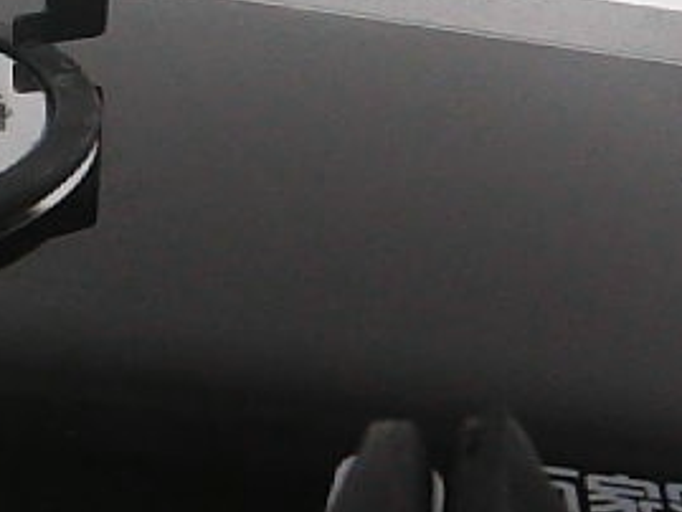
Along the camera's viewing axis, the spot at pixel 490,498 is 0.086 meters out.
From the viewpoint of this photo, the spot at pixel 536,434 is 0.260 meters away.
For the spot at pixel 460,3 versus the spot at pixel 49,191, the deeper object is the spot at pixel 460,3.
